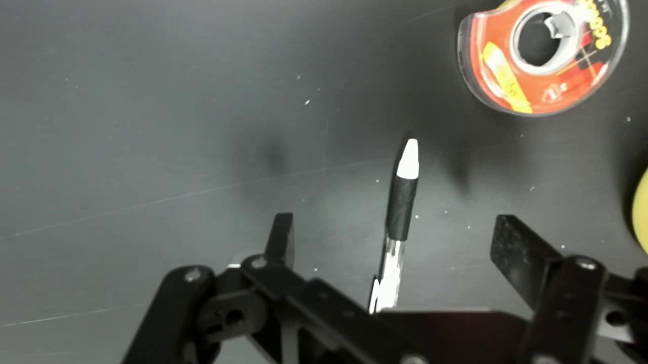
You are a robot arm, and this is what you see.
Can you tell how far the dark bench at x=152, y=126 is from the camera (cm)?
19.5
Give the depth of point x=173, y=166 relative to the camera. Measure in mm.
201
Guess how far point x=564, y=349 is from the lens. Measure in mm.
72
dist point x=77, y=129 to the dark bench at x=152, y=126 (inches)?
1.6
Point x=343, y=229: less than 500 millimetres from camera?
Yes.
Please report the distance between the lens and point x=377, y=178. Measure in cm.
19.8
